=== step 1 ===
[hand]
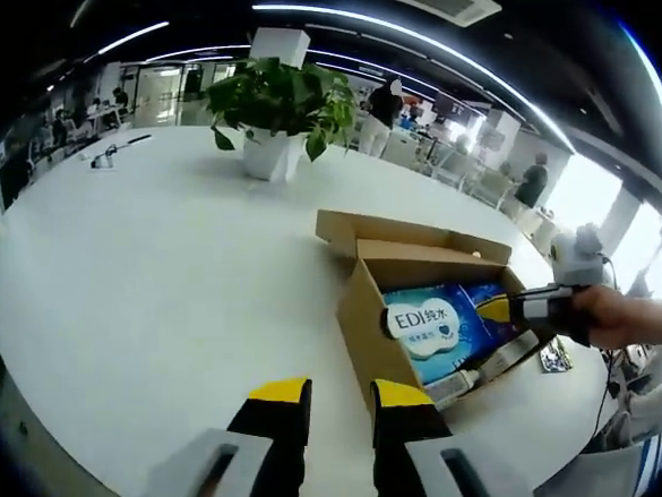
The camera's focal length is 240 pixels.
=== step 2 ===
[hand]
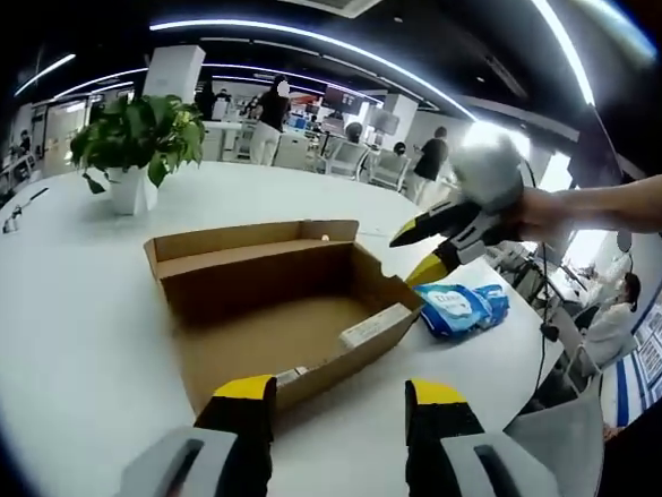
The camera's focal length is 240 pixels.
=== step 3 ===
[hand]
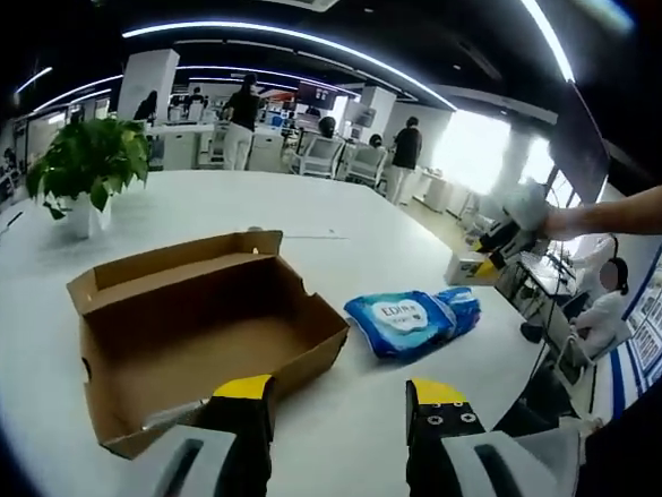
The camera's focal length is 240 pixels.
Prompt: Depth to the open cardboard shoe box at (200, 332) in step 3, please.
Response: 29 cm

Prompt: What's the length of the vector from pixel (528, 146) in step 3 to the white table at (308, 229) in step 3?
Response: 430 cm

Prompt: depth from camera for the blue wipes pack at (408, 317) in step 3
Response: 37 cm

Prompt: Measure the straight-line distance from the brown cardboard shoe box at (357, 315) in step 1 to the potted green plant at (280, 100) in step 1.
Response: 40 cm

